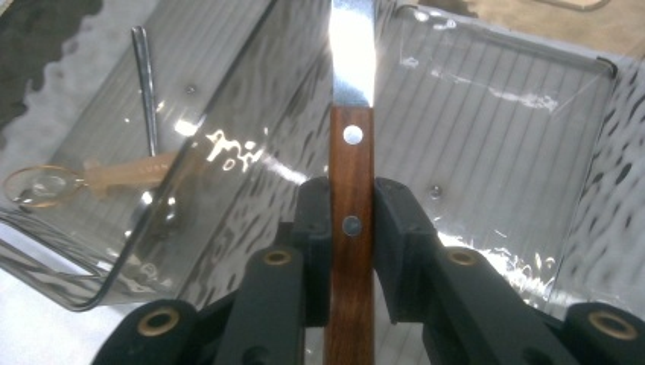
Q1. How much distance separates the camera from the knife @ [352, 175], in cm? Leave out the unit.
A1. 8.5

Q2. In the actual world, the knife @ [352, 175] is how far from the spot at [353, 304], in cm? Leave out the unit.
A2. 3.3

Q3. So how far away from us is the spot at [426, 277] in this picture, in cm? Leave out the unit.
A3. 6.9

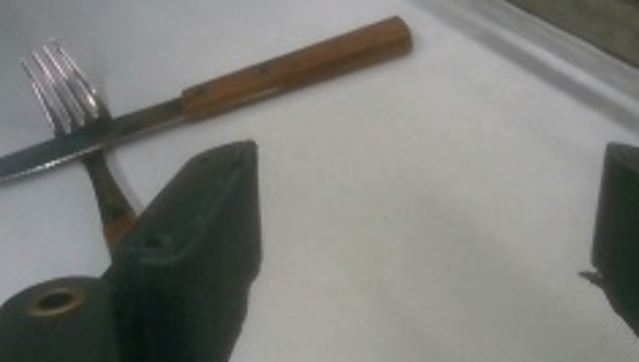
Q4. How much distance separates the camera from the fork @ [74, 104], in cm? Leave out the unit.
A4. 27.1

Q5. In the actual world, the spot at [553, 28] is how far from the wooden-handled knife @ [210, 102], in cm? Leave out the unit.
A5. 14.3

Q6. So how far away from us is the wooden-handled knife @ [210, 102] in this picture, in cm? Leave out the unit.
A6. 24.4

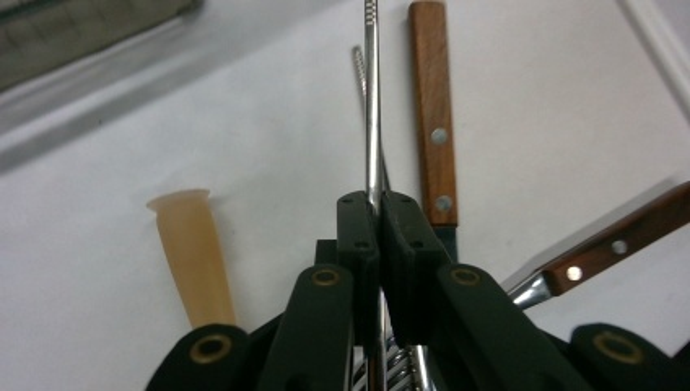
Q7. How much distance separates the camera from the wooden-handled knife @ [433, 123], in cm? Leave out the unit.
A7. 14.7

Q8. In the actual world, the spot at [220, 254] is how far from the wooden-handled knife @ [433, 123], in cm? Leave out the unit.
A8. 9.8

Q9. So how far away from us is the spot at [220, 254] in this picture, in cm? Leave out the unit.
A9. 12.6

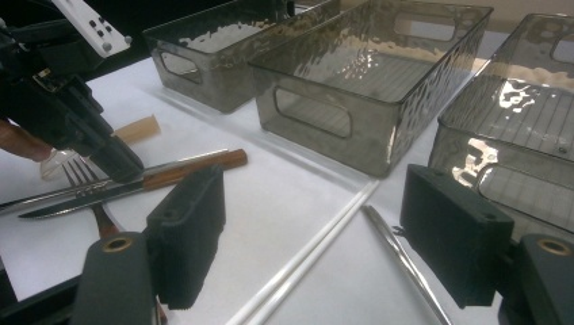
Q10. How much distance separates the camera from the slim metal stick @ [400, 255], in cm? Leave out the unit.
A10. 20.1

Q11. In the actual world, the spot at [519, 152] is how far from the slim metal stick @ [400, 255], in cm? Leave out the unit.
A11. 9.4

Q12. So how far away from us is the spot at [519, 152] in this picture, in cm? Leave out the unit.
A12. 16.1

